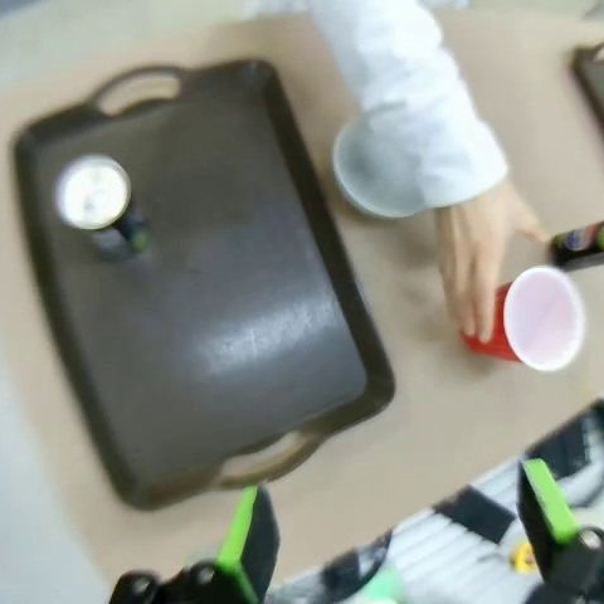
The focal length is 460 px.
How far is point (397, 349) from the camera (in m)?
0.494
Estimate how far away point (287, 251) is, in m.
0.455
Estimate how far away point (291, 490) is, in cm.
44.0
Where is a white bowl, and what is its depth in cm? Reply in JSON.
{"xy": [375, 175], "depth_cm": 48.1}
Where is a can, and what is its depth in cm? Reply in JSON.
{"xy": [95, 204], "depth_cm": 27.4}
